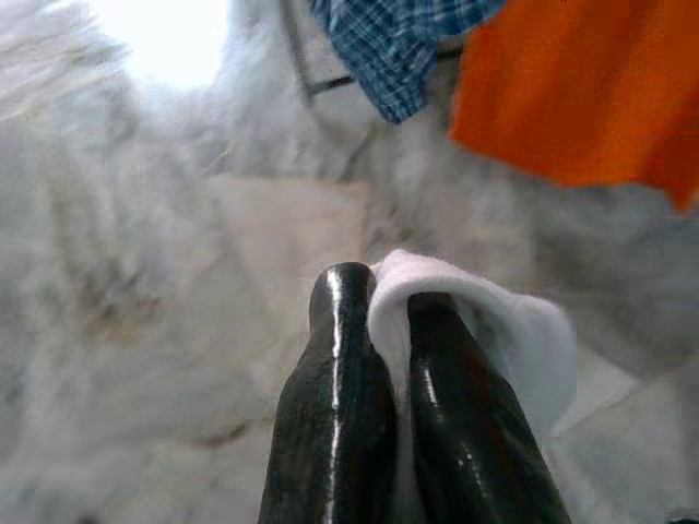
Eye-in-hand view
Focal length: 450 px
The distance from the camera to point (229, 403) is 685 millimetres.
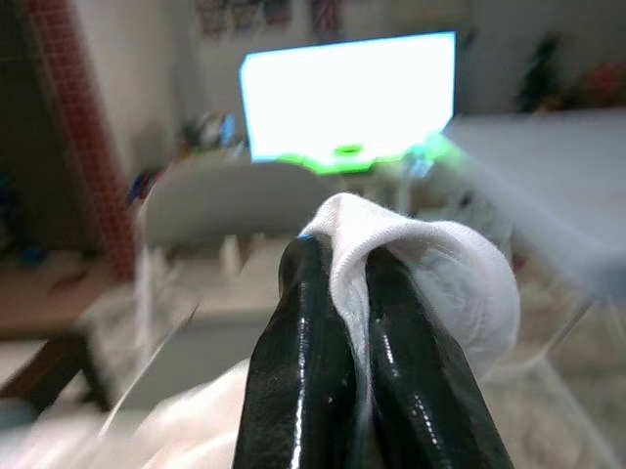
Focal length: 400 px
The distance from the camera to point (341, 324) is 63 millimetres.
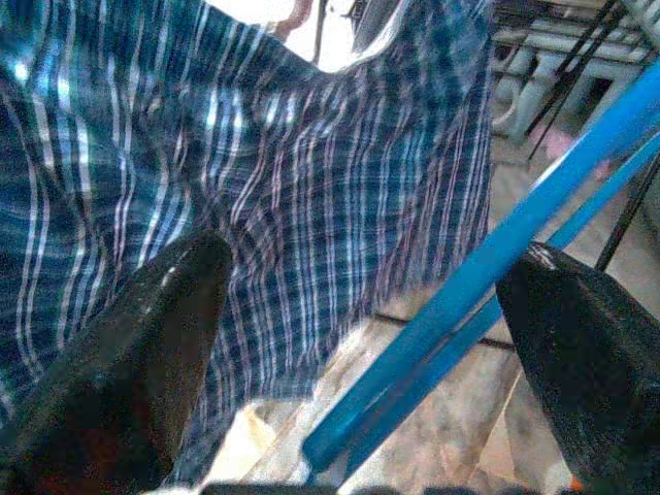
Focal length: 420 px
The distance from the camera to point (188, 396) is 78 millimetres.
